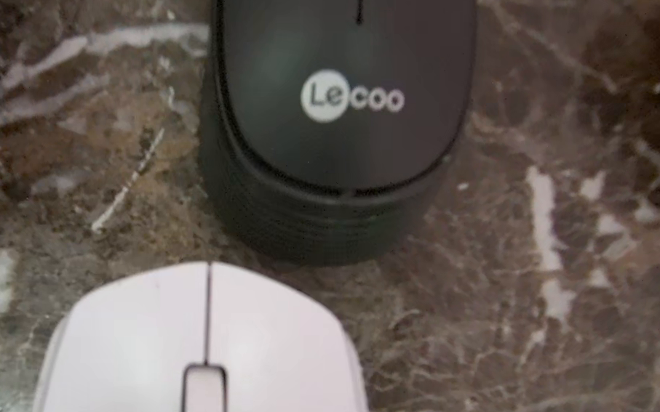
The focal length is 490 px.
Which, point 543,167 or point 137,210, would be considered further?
point 543,167

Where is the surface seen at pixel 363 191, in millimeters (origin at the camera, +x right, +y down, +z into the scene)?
(6, -2, 112)

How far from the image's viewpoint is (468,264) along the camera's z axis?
0.149 metres

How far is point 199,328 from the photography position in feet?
0.247

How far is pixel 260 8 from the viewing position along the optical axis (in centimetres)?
10.8

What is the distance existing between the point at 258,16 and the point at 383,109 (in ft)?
0.102

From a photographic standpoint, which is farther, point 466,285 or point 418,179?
point 466,285

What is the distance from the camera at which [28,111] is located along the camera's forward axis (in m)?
0.116

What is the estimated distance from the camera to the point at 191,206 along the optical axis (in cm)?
12.8

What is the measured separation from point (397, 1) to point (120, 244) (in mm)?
81

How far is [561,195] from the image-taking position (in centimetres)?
15.8

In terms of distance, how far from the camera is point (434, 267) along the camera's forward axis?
5.77 inches

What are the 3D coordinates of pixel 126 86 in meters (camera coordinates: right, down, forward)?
(-0.053, -0.030, 0.124)

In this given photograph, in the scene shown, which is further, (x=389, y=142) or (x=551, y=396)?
(x=551, y=396)

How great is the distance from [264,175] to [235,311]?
0.035 meters

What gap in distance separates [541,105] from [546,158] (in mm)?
13

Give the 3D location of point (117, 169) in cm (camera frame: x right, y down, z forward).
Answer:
(-5.5, -1.0, 12.2)

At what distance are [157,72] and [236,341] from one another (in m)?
0.079

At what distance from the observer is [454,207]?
149mm

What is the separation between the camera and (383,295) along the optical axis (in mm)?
142

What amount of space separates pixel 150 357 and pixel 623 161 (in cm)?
14.0
